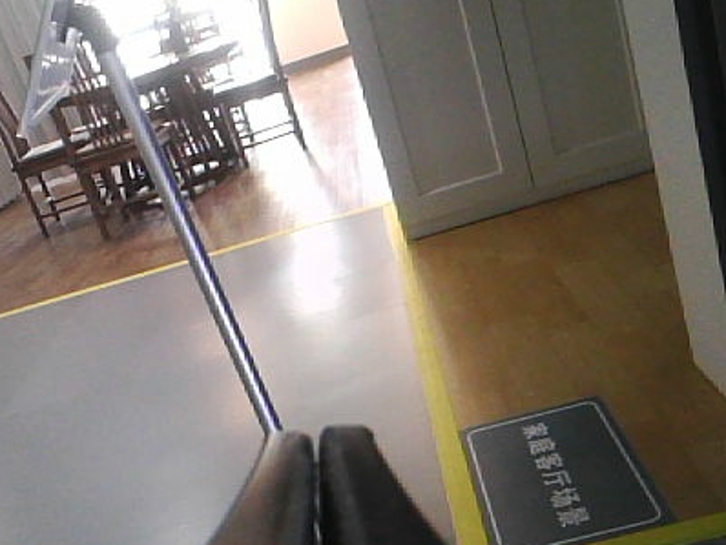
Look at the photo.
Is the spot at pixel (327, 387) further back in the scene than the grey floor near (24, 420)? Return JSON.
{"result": false}

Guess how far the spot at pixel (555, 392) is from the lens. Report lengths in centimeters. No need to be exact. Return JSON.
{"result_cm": 204}

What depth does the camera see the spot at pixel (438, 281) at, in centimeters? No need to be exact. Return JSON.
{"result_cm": 287}

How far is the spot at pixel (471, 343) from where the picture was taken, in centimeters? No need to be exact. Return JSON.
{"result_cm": 239}

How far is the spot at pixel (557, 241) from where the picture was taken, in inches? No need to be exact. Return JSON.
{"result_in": 114}

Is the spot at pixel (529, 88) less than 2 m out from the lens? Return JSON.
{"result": false}

